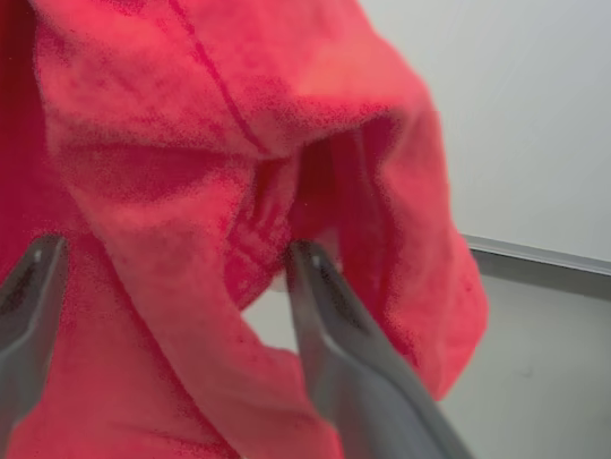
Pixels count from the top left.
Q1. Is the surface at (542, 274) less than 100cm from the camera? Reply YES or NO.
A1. YES

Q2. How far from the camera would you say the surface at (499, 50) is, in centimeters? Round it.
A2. 55cm

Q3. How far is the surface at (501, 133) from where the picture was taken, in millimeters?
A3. 610mm

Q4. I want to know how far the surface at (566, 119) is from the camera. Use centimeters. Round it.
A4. 59cm

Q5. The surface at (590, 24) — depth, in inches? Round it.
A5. 21in

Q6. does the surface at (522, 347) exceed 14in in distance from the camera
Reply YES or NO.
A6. YES

